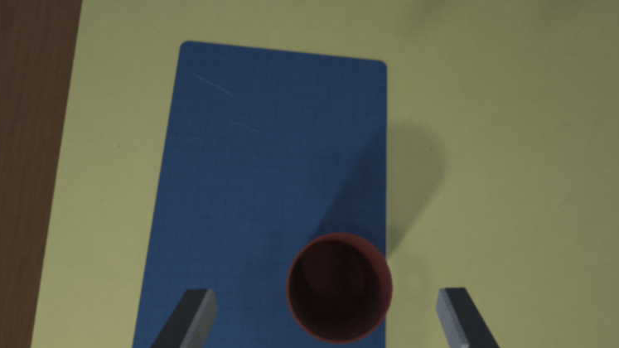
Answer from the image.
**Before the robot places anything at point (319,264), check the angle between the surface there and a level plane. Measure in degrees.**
0

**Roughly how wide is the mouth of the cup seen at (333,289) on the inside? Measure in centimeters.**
6.8

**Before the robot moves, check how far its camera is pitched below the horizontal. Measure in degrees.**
74

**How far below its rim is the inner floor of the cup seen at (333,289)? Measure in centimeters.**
9.3

